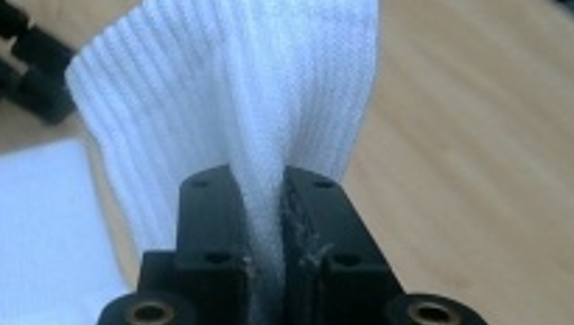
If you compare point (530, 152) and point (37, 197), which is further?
point (530, 152)

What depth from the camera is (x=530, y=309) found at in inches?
13.48

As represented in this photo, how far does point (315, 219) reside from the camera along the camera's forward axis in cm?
8.8

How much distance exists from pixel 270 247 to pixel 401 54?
371mm

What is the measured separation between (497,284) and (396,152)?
0.096m

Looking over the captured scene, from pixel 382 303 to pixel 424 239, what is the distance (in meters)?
0.287

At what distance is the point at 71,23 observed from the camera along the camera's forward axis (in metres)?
0.402

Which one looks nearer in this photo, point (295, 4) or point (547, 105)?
point (295, 4)

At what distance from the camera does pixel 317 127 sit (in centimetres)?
12.8

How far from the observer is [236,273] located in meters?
0.076

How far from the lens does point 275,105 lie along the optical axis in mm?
109

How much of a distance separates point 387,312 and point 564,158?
382 mm

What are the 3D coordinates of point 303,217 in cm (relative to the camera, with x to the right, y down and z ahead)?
(0.2, 0.8, 9.1)

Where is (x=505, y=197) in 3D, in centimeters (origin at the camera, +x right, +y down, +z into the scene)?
(12.8, 2.2, 38.7)

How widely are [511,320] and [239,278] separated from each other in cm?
29.5

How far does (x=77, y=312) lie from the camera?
10.96 inches

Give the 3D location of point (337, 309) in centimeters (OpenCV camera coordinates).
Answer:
(0.6, 1.8, 7.7)

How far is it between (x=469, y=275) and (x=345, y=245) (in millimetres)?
285

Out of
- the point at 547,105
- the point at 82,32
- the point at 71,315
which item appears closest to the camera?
the point at 71,315

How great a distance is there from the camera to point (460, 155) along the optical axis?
0.401 m

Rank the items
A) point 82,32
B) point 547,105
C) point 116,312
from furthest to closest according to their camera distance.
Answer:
point 547,105
point 82,32
point 116,312

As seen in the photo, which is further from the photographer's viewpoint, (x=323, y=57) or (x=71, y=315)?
(x=71, y=315)

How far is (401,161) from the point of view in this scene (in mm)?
388
